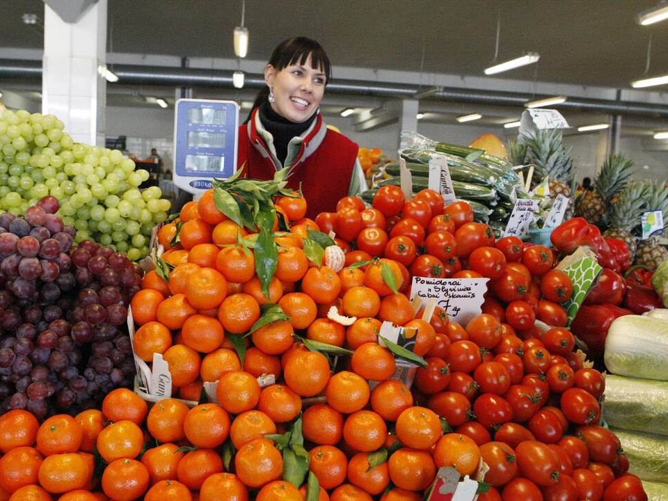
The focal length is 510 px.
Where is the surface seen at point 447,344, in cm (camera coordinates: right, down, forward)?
(28, 23, 127)

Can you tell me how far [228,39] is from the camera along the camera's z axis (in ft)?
34.7

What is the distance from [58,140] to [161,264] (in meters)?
0.75

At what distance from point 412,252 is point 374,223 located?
16 cm

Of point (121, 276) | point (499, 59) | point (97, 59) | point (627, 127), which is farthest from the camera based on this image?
point (627, 127)

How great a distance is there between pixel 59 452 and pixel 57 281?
38 centimetres

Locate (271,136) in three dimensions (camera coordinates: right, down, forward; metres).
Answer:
(-0.31, -0.56, 2.49)

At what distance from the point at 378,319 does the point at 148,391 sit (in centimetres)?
56

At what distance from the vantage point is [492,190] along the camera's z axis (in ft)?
6.86

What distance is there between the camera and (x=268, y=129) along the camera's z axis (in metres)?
2.56

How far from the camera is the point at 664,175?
1821 cm

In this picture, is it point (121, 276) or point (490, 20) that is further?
point (490, 20)

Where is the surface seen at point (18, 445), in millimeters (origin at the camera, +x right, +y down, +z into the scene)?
(-649, 402, 1031)

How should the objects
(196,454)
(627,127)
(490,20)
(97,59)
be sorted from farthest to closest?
(627,127)
(490,20)
(97,59)
(196,454)

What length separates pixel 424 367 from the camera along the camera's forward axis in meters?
1.23

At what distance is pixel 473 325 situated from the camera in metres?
1.39

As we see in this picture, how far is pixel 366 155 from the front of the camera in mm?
6434

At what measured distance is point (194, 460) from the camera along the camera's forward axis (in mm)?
998

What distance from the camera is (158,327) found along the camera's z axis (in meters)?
1.14

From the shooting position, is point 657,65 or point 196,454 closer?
point 196,454

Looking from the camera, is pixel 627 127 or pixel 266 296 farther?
pixel 627 127

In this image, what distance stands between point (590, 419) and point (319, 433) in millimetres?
729

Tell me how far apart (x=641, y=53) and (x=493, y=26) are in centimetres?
381
